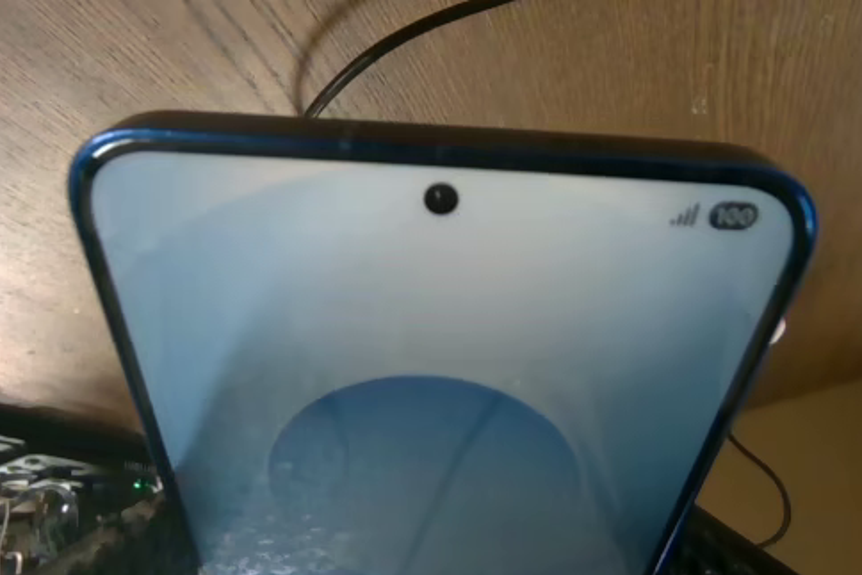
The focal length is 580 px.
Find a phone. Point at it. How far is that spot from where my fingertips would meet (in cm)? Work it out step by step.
Where the fingertips would meet: pixel (429, 526), depth ≈ 9.5 cm
Phone: pixel (444, 317), depth ≈ 6.2 cm
Forward = object depth - fingertip depth = 6.2 - 9.5 = -3.3 cm
Right of the fingertips ≈ 0.2 cm
Down from the fingertips ≈ -3.4 cm
Total distance = √(forward² + right² + down²) = √((-3.3)² + 0.2² + (-3.4)²) = 4.7 cm
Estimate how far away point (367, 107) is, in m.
0.239
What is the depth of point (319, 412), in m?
0.070
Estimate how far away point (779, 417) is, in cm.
80.1
